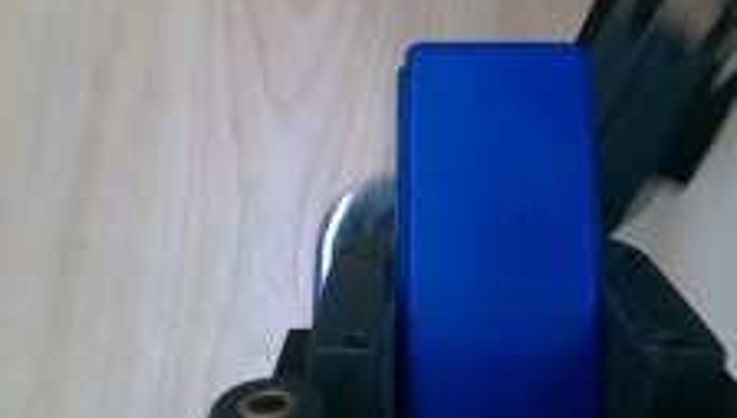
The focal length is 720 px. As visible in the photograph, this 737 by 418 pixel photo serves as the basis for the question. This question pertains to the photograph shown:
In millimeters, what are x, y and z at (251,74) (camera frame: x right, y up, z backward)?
(-26, 30, -166)

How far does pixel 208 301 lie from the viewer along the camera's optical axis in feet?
0.484

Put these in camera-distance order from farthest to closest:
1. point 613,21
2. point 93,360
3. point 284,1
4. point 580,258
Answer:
point 284,1 → point 93,360 → point 613,21 → point 580,258

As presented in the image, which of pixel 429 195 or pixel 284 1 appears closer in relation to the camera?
pixel 429 195

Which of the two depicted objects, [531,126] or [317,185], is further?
[317,185]

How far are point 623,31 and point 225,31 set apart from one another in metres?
0.097

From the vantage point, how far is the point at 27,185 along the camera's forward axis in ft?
0.520

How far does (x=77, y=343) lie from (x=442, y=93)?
103mm

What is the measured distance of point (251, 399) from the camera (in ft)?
0.216

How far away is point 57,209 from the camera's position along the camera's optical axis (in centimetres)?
15.6

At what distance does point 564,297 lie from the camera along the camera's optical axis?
7.2 cm

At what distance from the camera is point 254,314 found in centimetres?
14.6

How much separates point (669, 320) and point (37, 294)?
5.04 inches

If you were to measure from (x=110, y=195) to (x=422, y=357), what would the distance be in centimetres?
10.6

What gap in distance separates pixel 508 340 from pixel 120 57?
0.130m

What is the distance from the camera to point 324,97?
16.4cm

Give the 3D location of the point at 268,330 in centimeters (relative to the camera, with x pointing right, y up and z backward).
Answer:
(-2.0, -2.5, -14.5)

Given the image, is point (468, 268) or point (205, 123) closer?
point (468, 268)

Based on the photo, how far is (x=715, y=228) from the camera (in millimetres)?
148

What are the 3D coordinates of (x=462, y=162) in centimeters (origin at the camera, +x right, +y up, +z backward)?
(1.0, 0.5, -7.6)

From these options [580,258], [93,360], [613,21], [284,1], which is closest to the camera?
[580,258]

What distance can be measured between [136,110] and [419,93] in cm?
10.4

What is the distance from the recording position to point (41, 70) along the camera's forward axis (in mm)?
169
